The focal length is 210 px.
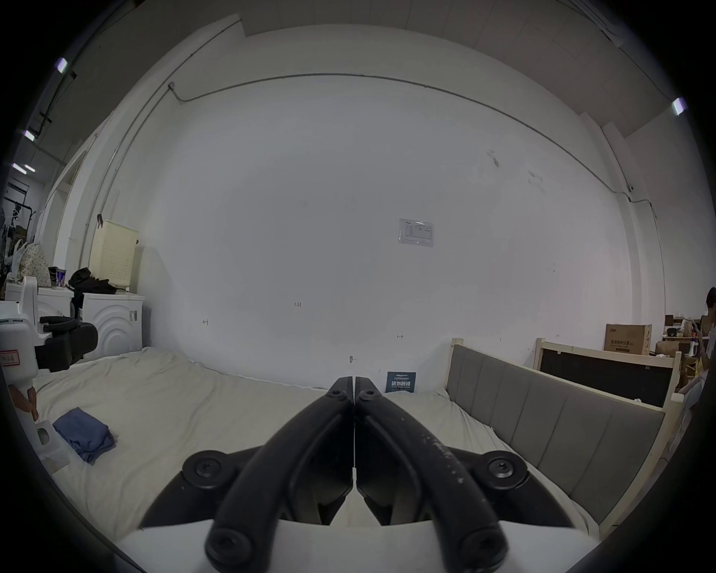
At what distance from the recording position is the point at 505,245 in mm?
1291

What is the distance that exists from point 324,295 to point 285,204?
0.633 meters

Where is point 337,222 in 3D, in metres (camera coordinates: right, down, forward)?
(-0.127, -0.392, 1.243)

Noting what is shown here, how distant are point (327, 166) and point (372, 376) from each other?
136.6cm

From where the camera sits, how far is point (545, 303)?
4.157 ft

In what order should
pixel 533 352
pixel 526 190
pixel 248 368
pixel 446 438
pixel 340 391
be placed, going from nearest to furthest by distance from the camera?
pixel 340 391 → pixel 446 438 → pixel 248 368 → pixel 533 352 → pixel 526 190

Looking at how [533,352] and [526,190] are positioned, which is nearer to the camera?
[533,352]

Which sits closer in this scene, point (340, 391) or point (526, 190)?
point (340, 391)

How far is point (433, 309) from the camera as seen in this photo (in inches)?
48.41

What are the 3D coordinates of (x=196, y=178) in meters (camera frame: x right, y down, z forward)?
(-1.290, -0.864, 1.221)

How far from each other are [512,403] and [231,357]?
147.1cm

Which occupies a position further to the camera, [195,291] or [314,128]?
[314,128]

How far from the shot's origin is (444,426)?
2.267 ft

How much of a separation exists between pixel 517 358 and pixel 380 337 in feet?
3.530

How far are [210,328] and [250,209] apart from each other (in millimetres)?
825

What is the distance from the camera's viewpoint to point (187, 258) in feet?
3.864

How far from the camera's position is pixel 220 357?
1135 millimetres

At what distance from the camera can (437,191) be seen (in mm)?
1298

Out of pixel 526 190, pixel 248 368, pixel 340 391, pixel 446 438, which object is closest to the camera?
pixel 340 391

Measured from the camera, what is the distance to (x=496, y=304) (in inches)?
49.21

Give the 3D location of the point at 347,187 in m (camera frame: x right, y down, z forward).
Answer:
(-0.068, -0.640, 1.264)

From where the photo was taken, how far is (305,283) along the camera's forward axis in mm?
1205

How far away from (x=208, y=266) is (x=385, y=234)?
1.179m
